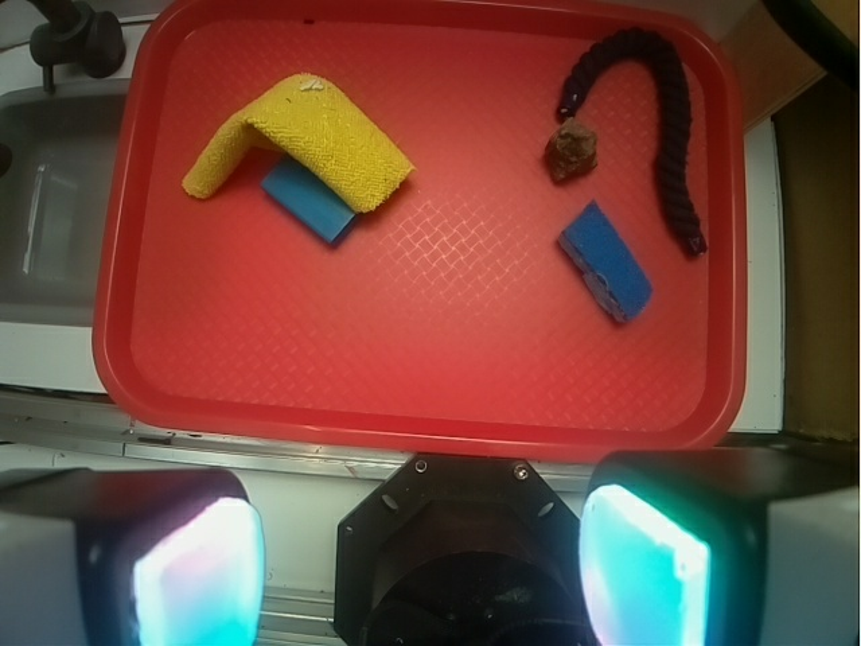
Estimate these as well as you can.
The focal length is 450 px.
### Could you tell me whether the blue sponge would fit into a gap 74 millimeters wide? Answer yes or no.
yes

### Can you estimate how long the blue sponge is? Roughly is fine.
End to end, the blue sponge spans about 70 millimeters.

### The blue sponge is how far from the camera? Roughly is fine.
Seen from the camera, the blue sponge lies at a depth of 266 millimeters.

